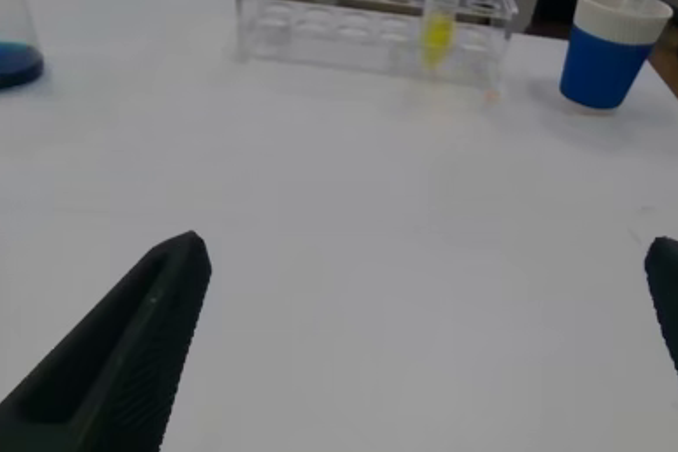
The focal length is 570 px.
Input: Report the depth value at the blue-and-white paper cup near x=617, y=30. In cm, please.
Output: approximately 45.1 cm
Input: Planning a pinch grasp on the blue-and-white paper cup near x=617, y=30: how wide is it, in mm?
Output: approximately 64 mm
